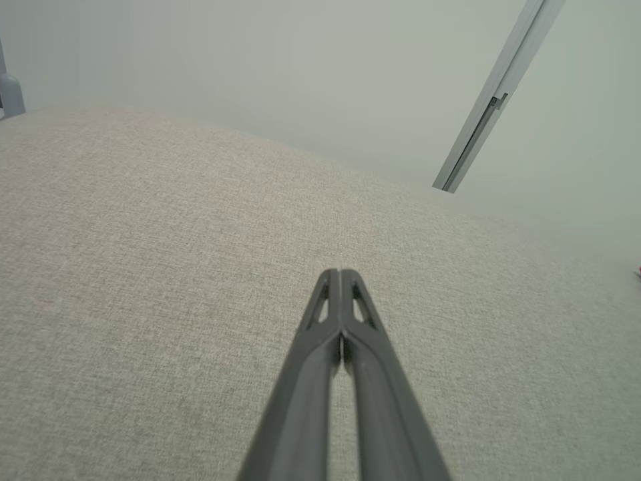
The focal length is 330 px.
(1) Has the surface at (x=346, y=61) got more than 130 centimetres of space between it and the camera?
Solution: No.
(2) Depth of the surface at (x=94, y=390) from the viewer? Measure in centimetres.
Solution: 15.5 centimetres.
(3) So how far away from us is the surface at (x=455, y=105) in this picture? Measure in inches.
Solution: 26.1 inches.
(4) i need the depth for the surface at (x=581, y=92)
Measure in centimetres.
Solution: 61.7 centimetres.
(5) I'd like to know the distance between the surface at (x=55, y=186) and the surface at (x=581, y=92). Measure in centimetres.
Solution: 85.7 centimetres.
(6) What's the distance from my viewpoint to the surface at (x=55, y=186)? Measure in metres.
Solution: 0.255 metres.
